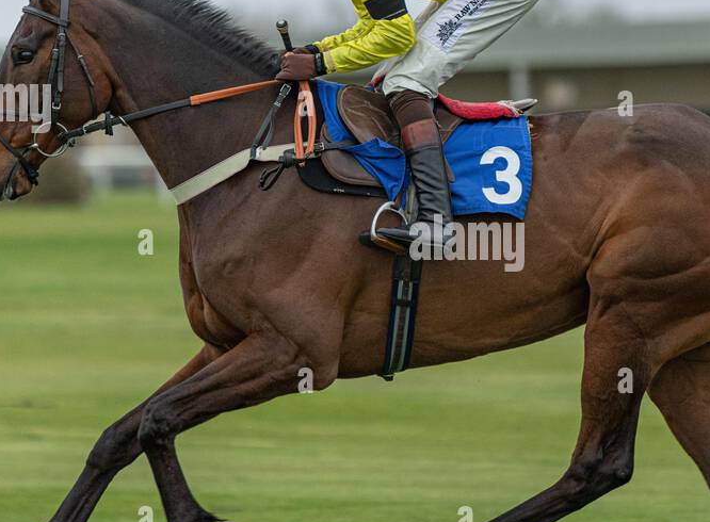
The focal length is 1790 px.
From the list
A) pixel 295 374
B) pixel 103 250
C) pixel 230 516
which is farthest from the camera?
pixel 103 250

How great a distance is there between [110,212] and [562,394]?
80.0ft

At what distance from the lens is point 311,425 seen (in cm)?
1234

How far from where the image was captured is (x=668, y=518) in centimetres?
890

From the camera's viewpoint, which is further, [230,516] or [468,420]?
[468,420]

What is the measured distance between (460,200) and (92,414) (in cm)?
729

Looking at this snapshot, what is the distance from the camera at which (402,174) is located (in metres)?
6.11

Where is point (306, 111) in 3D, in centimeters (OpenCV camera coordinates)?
(-17, -52, 624)

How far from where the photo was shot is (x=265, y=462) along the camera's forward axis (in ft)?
35.8

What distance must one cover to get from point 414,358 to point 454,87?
139ft

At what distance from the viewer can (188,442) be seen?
1193 centimetres

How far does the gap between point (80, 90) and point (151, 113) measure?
26 centimetres

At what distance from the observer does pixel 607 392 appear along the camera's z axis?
6.03 m

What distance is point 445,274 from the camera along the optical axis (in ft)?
20.0

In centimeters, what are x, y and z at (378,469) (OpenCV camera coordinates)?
(14, 123, 1055)

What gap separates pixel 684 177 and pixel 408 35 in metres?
1.07

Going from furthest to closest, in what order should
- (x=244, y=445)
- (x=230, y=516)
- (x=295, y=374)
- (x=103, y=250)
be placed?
(x=103, y=250)
(x=244, y=445)
(x=230, y=516)
(x=295, y=374)

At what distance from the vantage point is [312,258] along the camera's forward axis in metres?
6.05

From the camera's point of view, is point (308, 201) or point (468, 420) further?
point (468, 420)

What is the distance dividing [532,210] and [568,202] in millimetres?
131

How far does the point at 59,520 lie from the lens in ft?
19.6

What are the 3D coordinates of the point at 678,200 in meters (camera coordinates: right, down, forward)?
(1.11, -0.21, 6.09)
